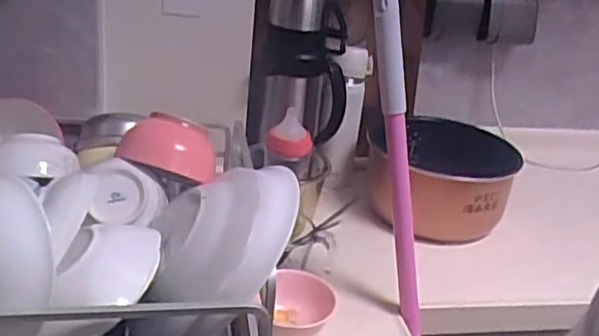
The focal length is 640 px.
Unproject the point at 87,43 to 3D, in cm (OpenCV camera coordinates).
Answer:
(-27.7, -16.3, 84.6)

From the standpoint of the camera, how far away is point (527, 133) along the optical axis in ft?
4.20

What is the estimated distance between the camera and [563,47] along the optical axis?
4.024ft

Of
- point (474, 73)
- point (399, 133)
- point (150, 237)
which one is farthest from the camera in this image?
point (474, 73)

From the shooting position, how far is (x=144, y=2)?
0.84 meters

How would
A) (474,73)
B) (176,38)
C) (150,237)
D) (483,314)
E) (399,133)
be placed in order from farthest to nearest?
(474,73) → (176,38) → (483,314) → (399,133) → (150,237)

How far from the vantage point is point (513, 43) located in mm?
1197

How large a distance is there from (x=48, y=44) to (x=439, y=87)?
2.223ft

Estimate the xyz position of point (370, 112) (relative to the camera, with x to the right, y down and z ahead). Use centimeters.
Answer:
(11.9, -9.2, 106.8)

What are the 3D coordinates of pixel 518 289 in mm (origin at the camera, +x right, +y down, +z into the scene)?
(283, 157, 825)

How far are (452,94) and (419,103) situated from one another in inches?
3.26

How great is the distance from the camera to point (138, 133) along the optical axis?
726mm

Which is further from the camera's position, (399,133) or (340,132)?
(340,132)

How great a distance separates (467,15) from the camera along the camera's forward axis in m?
1.14

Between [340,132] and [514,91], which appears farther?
[514,91]

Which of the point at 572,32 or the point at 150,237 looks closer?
the point at 150,237

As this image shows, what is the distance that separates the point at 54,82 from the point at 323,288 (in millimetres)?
442

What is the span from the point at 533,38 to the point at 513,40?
0.04m

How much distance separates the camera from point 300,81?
0.91 m

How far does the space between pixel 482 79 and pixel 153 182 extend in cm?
75.4

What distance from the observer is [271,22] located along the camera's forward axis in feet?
2.95

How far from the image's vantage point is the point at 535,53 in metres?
1.22

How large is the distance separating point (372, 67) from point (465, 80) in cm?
27.0
